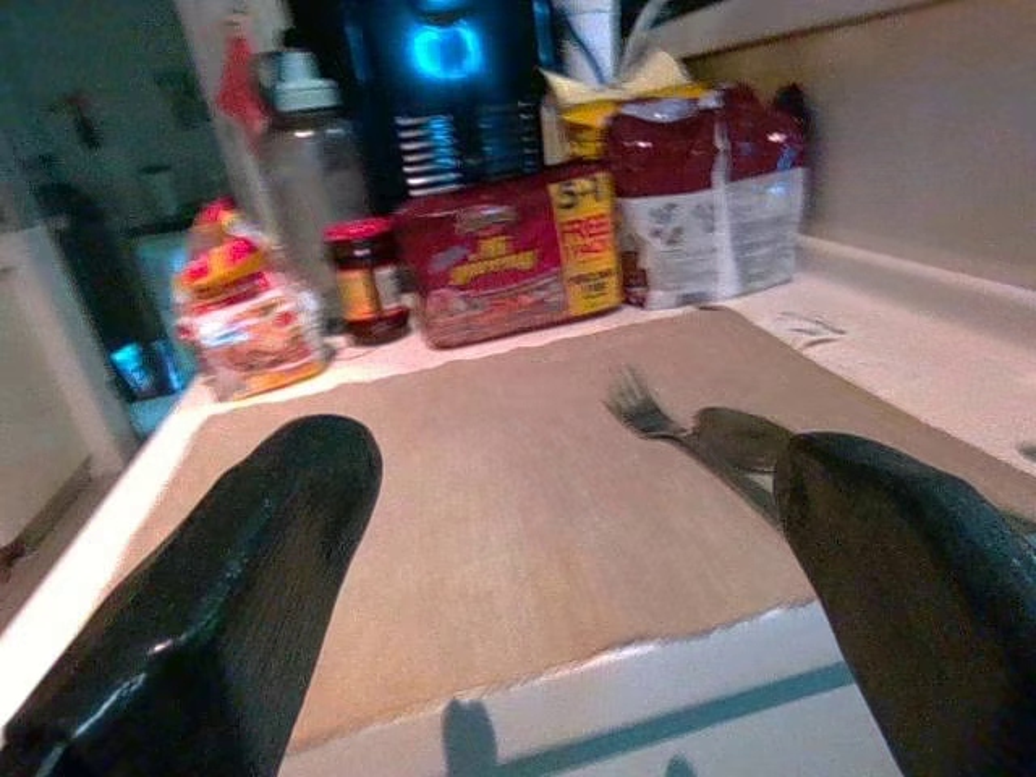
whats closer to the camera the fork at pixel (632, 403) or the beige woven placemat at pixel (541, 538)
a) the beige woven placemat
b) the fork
a)

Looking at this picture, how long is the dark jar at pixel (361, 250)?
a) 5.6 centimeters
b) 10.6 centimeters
b)

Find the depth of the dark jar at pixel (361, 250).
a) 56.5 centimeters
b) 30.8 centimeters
a)

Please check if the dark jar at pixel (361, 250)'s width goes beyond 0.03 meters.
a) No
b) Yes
b)

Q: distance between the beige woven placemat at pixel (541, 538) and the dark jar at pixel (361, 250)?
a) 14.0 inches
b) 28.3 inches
a)

